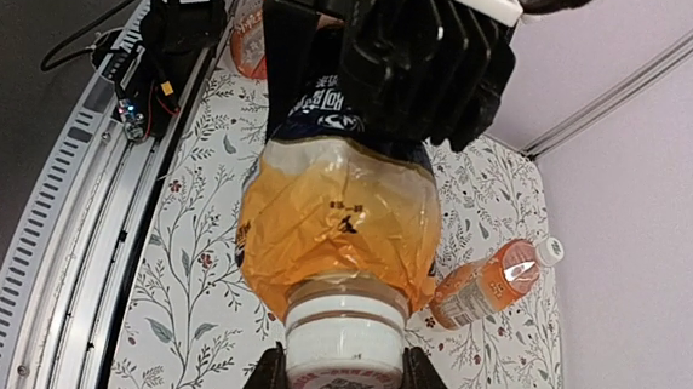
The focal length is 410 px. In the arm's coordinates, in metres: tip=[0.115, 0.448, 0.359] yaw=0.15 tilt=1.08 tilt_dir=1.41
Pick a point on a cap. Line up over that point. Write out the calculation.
Cap: at (344, 347)
Going straight down, the gripper lands at: (344, 365)
Gap right in the picture ~ -0.007 m
Gap up in the picture ~ 0.004 m
Picture right, in the arm's axes = (cos(yaw), sin(yaw)) = (cos(0.15), sin(0.15)) = (0.989, 0.149)
Picture up, in the arm's axes = (-sin(yaw), cos(yaw)) = (-0.149, 0.989)
Move = gap right * picture right + gap up * picture up = -0.007 * (0.989, 0.149) + 0.004 * (-0.149, 0.989) = (-0.008, 0.003) m
Goal = tip + move = (0.115, 0.448) + (-0.008, 0.003) = (0.107, 0.451) m
Length of the move = sqrt((-0.008)**2 + 0.003**2) = 0.009 m
Lined up already (within 0.02 m)? 0.009 < 0.02, so yes
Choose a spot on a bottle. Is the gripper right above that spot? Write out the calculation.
Bottle: at (339, 217)
Going straight down, the gripper lands at: (344, 365)
Gap right in the picture ~ -0.008 m
Gap up in the picture ~ 0.035 m
Picture right, in the arm's axes = (cos(yaw), sin(yaw)) = (cos(0.15), sin(0.15)) = (0.989, 0.149)
Picture up, in the arm's axes = (-sin(yaw), cos(yaw)) = (-0.149, 0.989)
Move = gap right * picture right + gap up * picture up = -0.008 * (0.989, 0.149) + 0.035 * (-0.149, 0.989) = (-0.013, 0.033) m
Goal = tip + move = (0.115, 0.448) + (-0.013, 0.033) = (0.102, 0.481) m
Length of the move = sqrt((-0.013)**2 + 0.033**2) = 0.035 m
Lined up (within 0.02 m)? 0.035 >= 0.02, so no
